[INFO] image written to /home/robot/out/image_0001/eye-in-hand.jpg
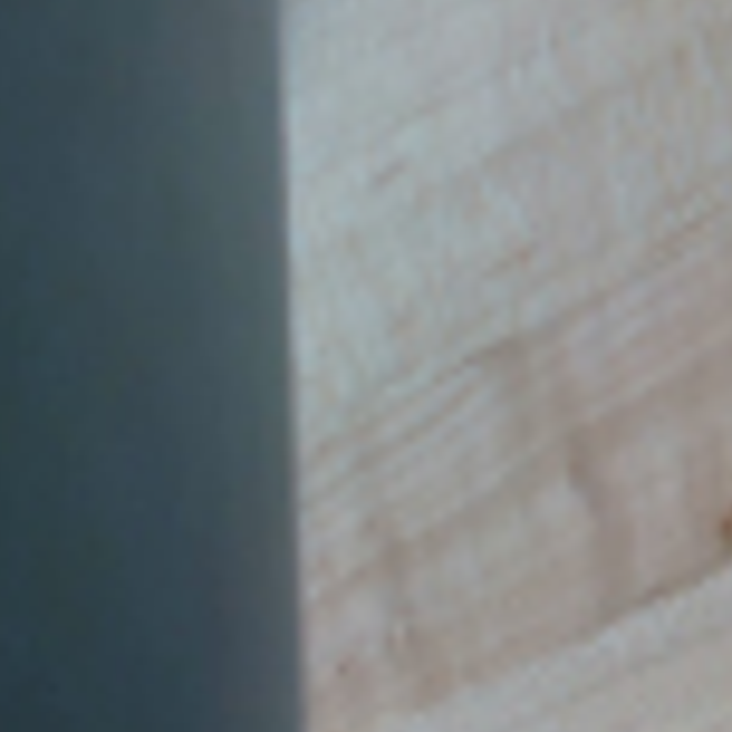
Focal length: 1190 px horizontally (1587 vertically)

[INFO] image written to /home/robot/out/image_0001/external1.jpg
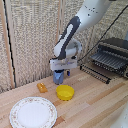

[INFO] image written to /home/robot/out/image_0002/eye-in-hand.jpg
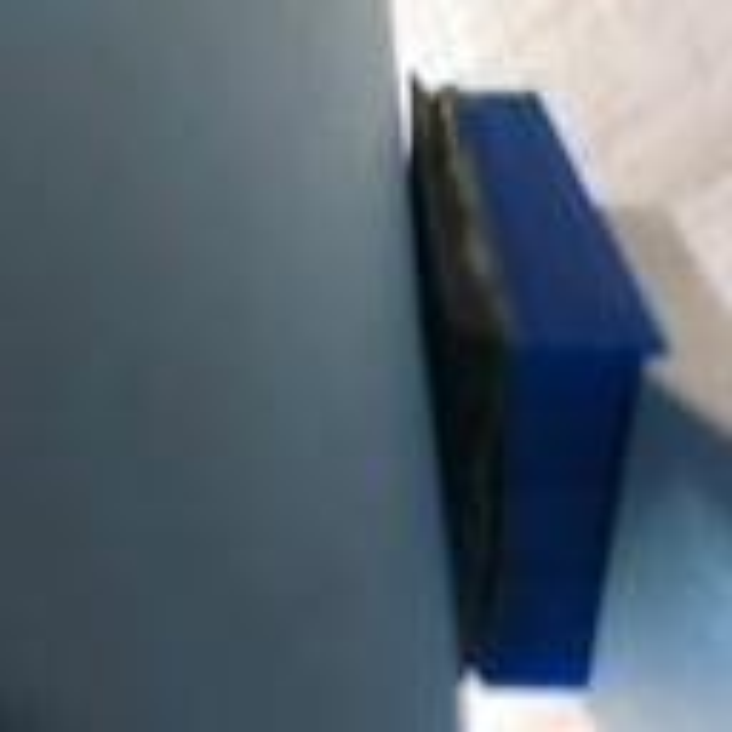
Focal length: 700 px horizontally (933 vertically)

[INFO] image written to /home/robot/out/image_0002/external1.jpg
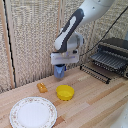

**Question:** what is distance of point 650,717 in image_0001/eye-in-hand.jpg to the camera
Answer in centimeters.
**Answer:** 14.4cm

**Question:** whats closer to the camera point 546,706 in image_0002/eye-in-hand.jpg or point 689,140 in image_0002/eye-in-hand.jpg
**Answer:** point 689,140 in image_0002/eye-in-hand.jpg

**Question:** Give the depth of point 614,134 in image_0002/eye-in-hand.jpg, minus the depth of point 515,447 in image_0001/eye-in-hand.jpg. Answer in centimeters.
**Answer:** 4.1cm

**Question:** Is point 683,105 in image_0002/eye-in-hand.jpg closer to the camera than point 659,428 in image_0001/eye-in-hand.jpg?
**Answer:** no

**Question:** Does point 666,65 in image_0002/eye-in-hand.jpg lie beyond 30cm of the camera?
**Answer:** no

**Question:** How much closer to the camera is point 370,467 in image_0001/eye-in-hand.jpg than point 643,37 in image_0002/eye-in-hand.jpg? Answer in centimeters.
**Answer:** 3.7cm

